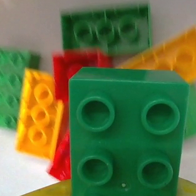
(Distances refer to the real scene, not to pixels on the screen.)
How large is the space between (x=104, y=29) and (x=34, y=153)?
0.354ft

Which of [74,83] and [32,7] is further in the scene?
[32,7]

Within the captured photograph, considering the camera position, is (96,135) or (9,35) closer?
(96,135)

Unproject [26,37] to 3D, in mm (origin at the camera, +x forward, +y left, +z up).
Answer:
(213, 59, 51)

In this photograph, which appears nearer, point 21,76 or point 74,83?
point 74,83

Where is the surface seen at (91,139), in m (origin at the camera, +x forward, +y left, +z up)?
(0.071, 0.002, -0.012)

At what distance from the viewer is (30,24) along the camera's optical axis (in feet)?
0.69

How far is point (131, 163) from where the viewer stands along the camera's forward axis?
0.07m

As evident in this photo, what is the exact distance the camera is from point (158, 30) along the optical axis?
18.4 centimetres

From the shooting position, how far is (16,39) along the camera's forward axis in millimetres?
216

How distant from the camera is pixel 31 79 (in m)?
0.19

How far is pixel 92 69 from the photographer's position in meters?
0.08

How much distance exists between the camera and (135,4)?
0.19 m

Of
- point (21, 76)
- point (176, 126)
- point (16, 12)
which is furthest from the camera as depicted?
point (16, 12)

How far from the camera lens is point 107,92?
0.221 ft

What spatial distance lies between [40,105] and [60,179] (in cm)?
5.9

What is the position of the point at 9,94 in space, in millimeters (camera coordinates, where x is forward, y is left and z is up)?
(197, 68, 3)

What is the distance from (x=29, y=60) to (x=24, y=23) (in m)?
0.04

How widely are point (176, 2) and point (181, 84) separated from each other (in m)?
0.14

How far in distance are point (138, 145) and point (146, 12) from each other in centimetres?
12.1

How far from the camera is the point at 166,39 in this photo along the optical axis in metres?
0.18

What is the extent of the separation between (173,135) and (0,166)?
0.658 feet

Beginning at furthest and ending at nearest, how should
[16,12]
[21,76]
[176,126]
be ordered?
[16,12], [21,76], [176,126]
